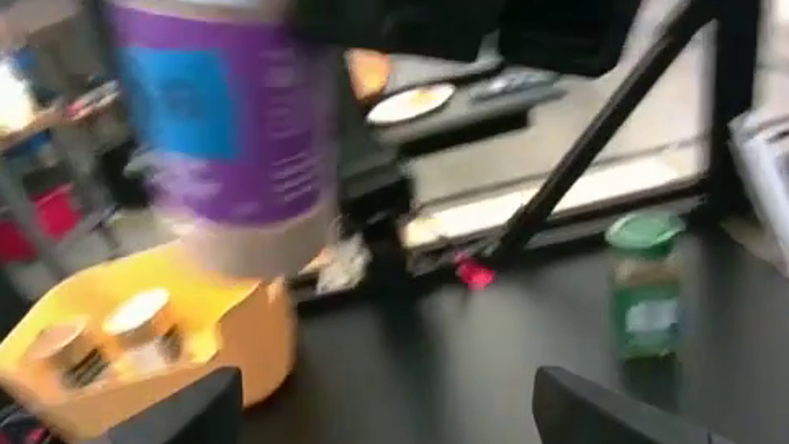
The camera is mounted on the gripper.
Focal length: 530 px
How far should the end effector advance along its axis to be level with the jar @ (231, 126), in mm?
Around 25 mm forward.

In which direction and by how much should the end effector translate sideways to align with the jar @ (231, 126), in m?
Just about 0.034 m to the left.

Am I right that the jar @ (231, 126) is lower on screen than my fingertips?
No.

